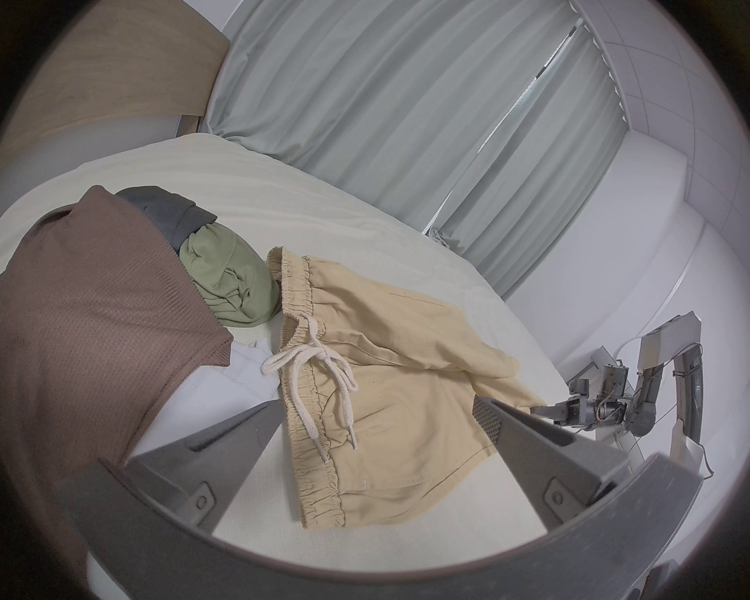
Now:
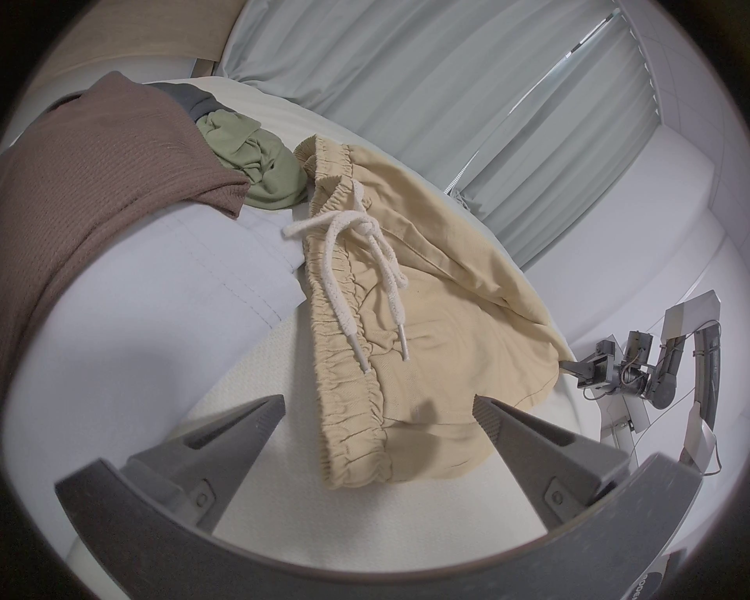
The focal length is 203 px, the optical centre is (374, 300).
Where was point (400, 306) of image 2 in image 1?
[350, 411]
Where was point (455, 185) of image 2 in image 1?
[432, 225]
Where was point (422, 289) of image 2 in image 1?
[378, 379]
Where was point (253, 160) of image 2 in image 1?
[233, 289]
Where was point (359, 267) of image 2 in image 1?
[321, 379]
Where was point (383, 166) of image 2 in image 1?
[336, 288]
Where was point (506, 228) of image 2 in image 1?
[485, 259]
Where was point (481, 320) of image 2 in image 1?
[438, 388]
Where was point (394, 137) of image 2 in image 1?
[371, 186]
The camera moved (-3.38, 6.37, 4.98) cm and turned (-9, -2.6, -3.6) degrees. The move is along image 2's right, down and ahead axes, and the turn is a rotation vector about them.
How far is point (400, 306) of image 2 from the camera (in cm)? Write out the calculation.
Same point in image 1: (350, 411)
Lens distortion: too large to triangulate
Depth by eye ≈ 12.5 cm
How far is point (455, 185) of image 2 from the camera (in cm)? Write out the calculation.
Same point in image 1: (432, 225)
Lens distortion: too large to triangulate
Depth by eye ≈ 115.7 cm
